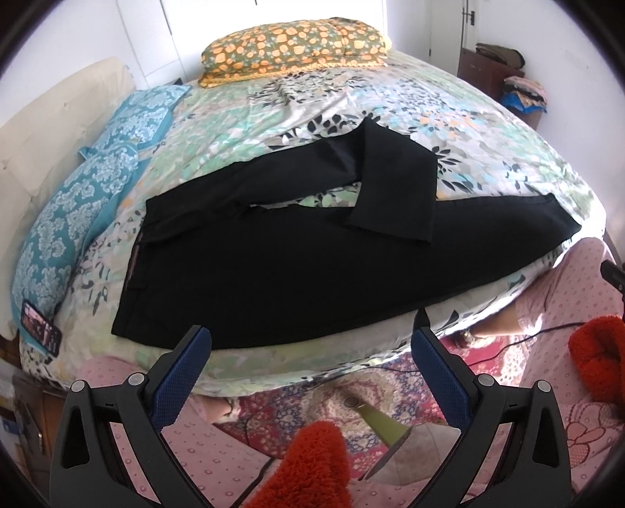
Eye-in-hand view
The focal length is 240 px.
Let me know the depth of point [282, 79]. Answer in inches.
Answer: 36 in
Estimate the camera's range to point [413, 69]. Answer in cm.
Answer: 87 cm
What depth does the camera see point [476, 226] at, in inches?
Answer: 13 in
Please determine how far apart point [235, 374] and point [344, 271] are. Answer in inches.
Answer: 8 in
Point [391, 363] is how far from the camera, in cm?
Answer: 66 cm
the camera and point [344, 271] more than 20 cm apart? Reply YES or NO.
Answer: YES
